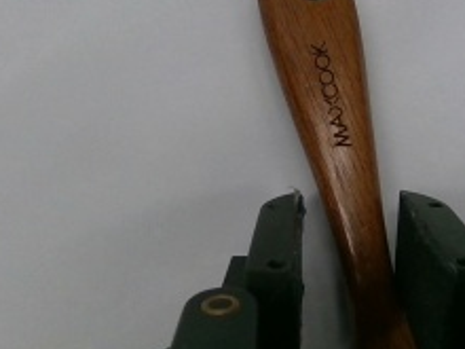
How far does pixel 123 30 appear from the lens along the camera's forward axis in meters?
0.13

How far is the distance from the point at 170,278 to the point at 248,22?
6.8cm

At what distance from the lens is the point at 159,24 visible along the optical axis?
127 millimetres

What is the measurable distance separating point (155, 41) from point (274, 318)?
8.4 centimetres

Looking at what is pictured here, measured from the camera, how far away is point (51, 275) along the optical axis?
120 mm

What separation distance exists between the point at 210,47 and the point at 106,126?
0.03 meters

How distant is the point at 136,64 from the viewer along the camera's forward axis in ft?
0.41

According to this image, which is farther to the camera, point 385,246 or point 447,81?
point 447,81

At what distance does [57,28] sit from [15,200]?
0.05m

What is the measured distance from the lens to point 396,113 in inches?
4.44

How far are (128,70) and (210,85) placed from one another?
22 millimetres

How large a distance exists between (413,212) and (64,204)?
0.09m

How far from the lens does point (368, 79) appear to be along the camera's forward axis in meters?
0.12

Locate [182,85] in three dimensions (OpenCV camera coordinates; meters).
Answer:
(-0.012, -0.023, 0.123)

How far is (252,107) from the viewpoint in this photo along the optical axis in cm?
11.9

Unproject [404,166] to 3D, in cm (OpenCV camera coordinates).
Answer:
(4.3, -0.2, 11.0)

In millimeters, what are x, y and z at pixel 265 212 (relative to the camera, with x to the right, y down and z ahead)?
(7, 7, 89)

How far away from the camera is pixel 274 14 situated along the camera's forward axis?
11.0 cm

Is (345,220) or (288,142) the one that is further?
(288,142)

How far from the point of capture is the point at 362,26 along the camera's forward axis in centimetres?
11.8
